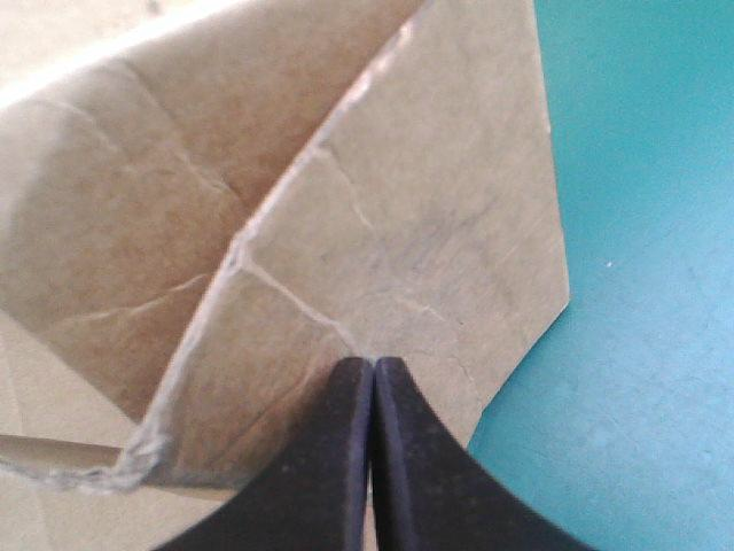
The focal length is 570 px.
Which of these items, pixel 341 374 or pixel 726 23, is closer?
pixel 341 374

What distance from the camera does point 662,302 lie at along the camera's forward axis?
0.230 m

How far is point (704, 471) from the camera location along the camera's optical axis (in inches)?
8.17

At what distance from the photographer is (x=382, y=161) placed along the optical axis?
4.00 inches

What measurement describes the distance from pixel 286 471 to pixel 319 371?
0.122 ft

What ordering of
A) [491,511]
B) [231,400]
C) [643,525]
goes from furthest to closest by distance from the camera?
[643,525], [231,400], [491,511]

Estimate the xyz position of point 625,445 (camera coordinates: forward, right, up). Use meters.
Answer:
(0.219, 0.099, -0.075)

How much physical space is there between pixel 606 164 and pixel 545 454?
129 mm

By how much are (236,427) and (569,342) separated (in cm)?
17.4

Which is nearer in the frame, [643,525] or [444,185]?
[444,185]

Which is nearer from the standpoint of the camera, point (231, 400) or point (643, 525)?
point (231, 400)

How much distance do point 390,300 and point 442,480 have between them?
5.4cm

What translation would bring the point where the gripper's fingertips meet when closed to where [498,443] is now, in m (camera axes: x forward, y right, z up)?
(0.113, 0.053, -0.048)

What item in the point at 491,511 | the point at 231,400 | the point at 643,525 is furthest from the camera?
the point at 643,525

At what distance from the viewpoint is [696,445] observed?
21.1 centimetres

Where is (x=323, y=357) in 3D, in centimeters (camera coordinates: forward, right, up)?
(11.3, -0.8, -2.2)

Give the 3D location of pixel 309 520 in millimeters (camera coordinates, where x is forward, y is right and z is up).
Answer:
(64, -6, -31)

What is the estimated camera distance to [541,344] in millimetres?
241

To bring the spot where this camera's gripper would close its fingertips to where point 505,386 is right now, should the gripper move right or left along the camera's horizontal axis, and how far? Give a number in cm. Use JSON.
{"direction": "right", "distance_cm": 5.7}

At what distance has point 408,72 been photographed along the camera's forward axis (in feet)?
0.315

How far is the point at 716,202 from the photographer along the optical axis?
0.771 feet

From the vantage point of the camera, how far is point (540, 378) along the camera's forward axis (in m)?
0.237

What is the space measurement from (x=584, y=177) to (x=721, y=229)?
0.058m

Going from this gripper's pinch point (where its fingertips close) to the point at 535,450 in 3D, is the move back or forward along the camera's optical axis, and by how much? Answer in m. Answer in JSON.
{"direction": "forward", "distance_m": 0.108}

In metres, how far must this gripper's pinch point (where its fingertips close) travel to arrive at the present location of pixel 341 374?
0.017

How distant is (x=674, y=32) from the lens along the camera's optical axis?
0.264 metres

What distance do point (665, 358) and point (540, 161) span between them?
0.122 m
